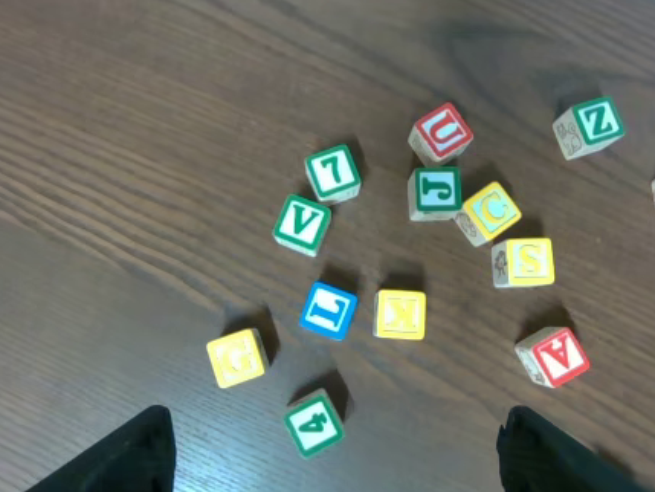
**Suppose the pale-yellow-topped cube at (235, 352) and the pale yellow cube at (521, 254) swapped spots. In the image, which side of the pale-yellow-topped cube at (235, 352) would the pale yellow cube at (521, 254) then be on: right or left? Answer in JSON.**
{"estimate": "left"}

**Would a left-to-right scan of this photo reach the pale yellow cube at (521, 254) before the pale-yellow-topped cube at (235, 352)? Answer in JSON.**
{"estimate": "no"}

